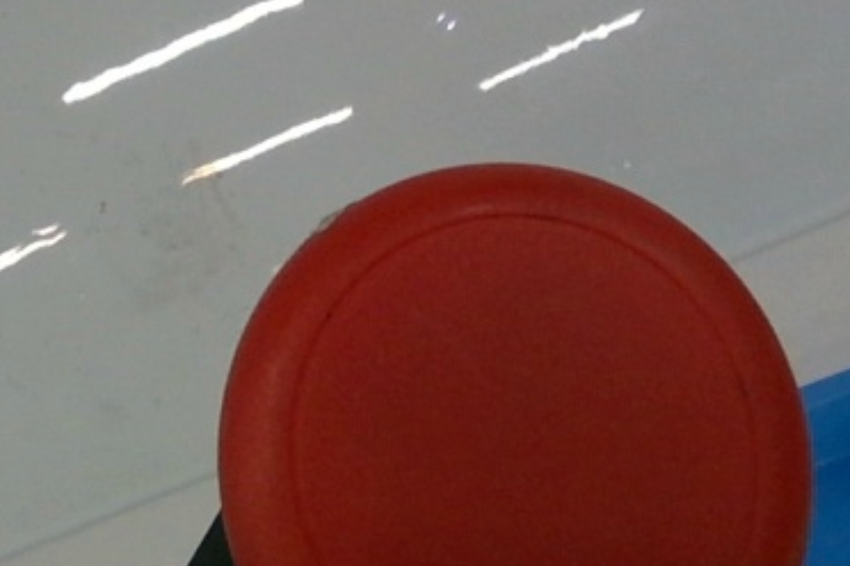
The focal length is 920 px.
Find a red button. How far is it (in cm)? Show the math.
Position in the image: (517, 453)
Endpoints: (220, 445), (810, 445)
Span in the image = 810 - 220 = 590 px
Actual span ~ 3.9 cm
Distance from the camera = focal length * actual span / span in the image = 920 * 3.9 / 590 = 6.1 cm
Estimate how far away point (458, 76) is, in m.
0.567
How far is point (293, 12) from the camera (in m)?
0.565
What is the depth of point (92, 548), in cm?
58.8
